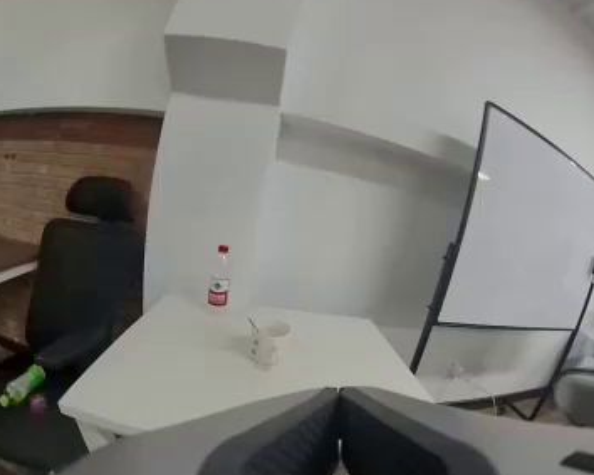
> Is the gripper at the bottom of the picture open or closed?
It looks closed.
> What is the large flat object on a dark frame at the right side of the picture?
It is a whiteboard.
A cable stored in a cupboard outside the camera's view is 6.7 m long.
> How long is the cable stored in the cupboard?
6.7 m
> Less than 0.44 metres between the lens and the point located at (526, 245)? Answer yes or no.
No.
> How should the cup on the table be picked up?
Grip it gently and keep it upright so that the utensil inside and any contents don't spill out.
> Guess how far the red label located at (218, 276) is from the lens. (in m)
0.789 metres.
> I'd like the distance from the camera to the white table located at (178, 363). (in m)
0.543 metres.
